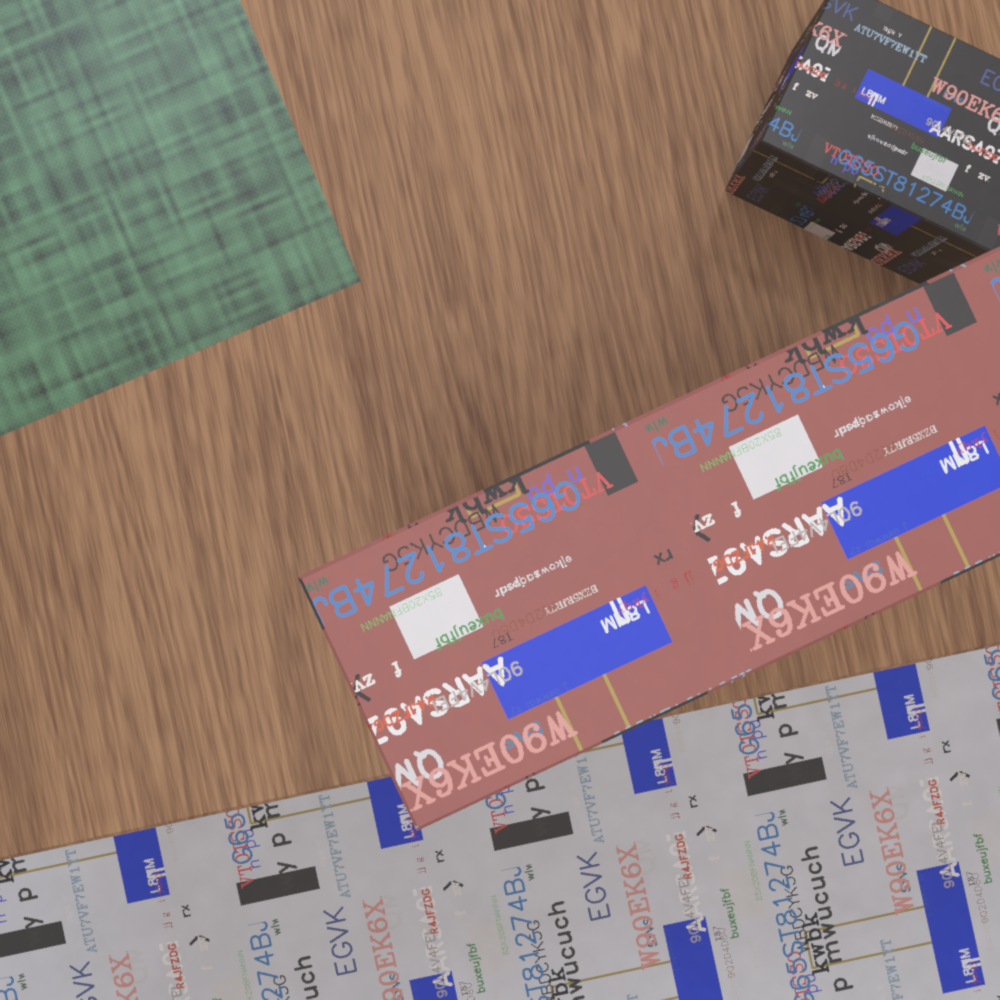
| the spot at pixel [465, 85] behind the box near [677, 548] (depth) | 26.2 cm |
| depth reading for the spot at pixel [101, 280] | 47.2 cm |
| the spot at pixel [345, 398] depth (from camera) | 47.2 cm |
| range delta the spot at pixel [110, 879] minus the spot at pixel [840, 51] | 81.8 cm |
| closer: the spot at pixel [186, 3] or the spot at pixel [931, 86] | The spot at pixel [931, 86] |
